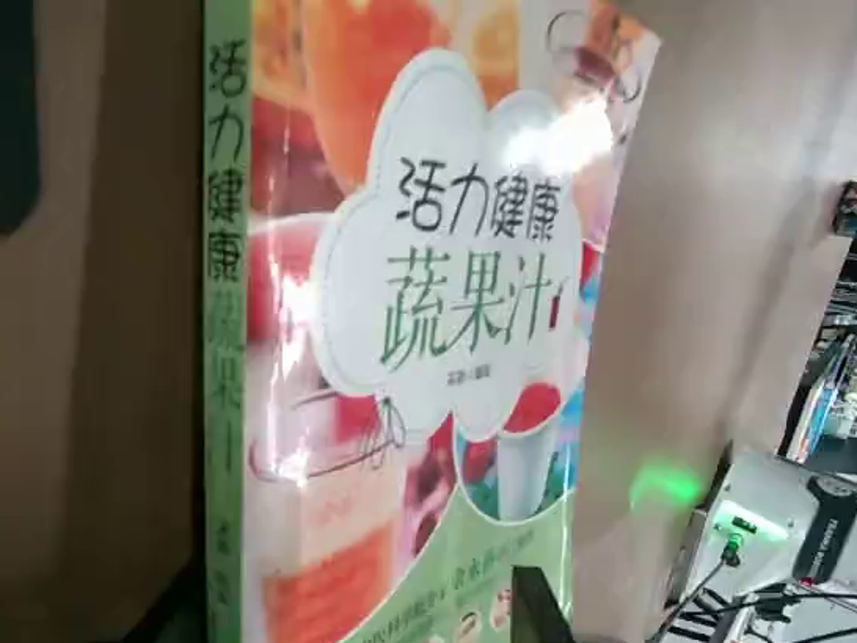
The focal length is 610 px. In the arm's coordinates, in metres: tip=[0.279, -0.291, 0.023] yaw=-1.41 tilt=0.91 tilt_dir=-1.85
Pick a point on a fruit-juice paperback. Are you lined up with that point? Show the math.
Fruit-juice paperback: pixel (416, 156)
Going straight down, the gripper lands at: (354, 573)
Offset right in the picture ≈ 0.036 m
Offset up in the picture ≈ 0.098 m
Picture right, in the arm's axes = (cos(yaw), sin(yaw)) = (cos(-1.41), sin(-1.41)) = (0.160, -0.987)
Picture up, in the arm's axes = (-sin(yaw), cos(yaw)) = (0.987, 0.160)
Move = offset right * picture right + offset up * picture up = 0.036 * (0.160, -0.987) + 0.098 * (0.987, 0.160) = (0.102, -0.020) m
Target = tip + move = (0.279, -0.291) + (0.102, -0.020) = (0.381, -0.311) m
Distance to move = sqrt(0.102^2 + (-0.020)^2) = 0.104 m
Lined up (within 0.02 m)? 0.104 >= 0.02, so no
